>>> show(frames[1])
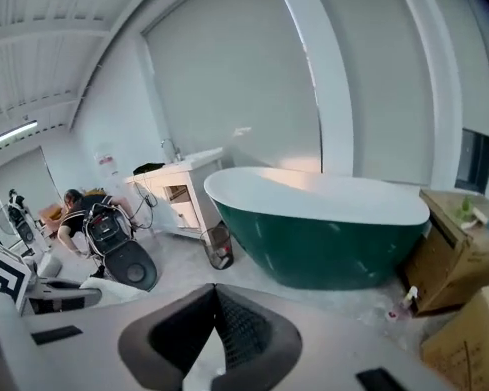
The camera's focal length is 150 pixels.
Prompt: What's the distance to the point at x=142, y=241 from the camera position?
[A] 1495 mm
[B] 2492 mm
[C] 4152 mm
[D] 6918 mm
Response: A

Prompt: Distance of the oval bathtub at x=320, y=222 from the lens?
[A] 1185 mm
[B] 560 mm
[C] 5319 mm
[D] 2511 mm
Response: B

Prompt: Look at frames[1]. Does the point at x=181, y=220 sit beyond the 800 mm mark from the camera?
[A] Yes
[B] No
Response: A

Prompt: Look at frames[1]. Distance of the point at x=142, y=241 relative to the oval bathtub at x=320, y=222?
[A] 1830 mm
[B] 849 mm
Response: A

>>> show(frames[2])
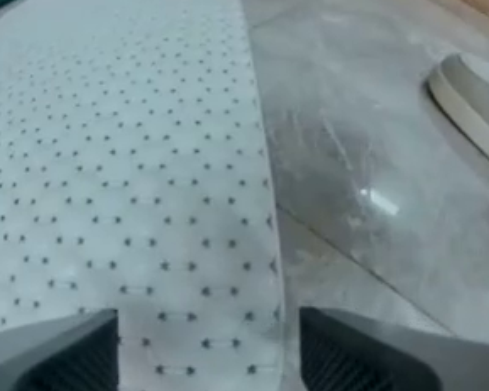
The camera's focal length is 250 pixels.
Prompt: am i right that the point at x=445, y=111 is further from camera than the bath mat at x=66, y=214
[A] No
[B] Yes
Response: B

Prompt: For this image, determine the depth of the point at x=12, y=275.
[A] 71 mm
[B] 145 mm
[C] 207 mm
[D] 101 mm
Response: D

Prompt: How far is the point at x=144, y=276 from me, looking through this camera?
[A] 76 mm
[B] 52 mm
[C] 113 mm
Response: C

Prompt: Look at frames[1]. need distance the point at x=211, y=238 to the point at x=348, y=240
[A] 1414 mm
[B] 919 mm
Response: B

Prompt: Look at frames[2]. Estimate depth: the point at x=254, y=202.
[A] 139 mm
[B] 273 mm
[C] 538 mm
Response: A

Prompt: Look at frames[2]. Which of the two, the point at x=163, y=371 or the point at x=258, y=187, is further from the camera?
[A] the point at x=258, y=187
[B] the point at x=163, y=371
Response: A

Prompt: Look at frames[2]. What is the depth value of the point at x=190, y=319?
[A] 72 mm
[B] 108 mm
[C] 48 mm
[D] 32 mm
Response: B

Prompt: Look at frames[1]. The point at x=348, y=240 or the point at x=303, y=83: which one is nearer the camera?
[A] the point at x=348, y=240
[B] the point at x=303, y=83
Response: A

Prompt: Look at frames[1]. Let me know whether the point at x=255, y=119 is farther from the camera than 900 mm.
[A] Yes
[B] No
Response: A

